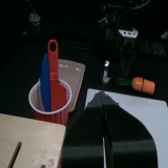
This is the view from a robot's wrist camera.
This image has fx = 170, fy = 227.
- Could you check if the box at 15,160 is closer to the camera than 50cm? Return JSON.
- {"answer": true}
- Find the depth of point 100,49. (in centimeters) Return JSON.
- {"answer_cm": 77.8}
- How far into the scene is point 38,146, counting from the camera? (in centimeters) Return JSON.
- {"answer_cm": 31.4}
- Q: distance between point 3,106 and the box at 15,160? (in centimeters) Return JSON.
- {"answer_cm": 28.7}
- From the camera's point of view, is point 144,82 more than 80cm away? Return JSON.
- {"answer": false}
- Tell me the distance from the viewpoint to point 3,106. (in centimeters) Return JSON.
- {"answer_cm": 55.4}
